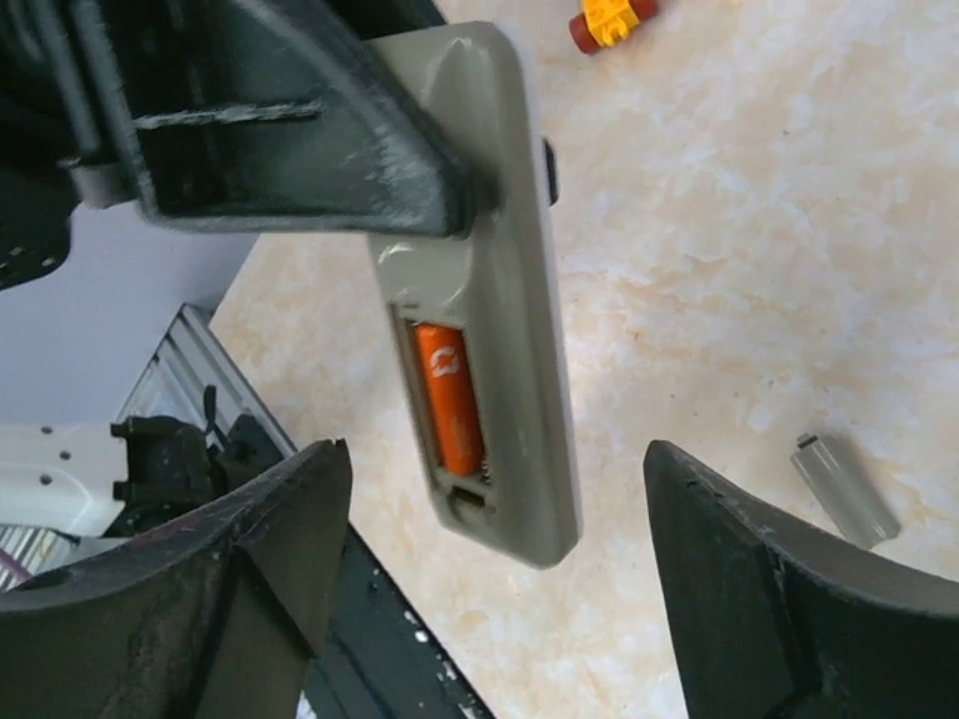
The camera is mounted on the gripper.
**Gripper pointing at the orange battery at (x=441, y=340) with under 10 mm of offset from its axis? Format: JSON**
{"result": false}

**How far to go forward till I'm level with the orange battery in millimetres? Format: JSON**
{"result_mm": 20}

